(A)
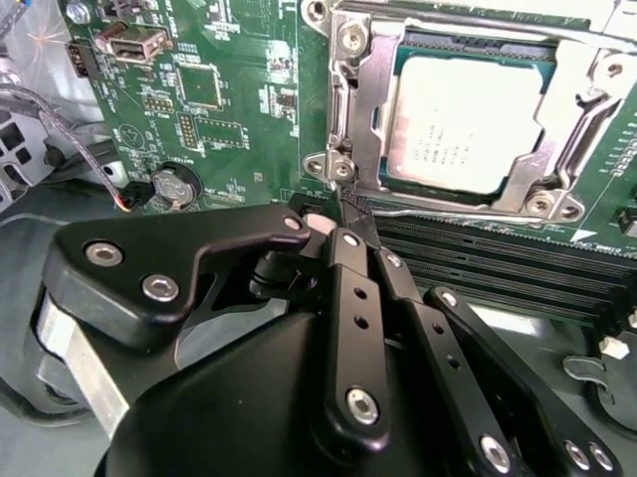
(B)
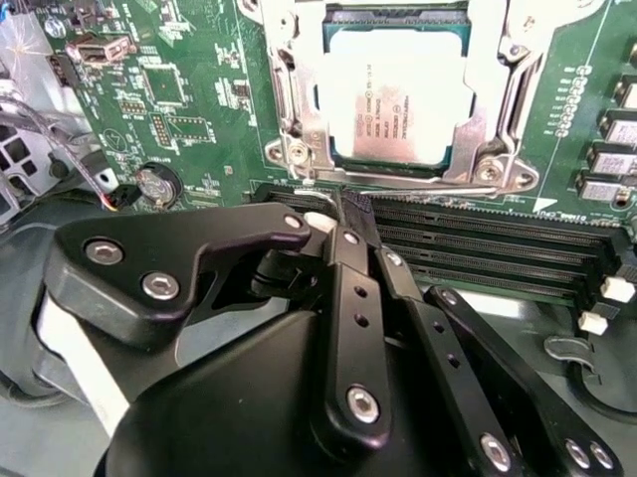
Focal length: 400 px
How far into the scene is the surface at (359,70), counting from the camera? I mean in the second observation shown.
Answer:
about 4.8 inches
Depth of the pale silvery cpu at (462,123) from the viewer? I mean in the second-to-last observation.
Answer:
about 4.7 inches
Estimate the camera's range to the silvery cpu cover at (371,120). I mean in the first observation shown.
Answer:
about 5.1 inches
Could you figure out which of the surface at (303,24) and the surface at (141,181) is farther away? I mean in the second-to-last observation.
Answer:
the surface at (141,181)
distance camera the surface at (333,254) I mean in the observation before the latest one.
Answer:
about 4.3 inches
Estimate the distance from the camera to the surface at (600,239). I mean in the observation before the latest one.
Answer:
about 5.7 inches
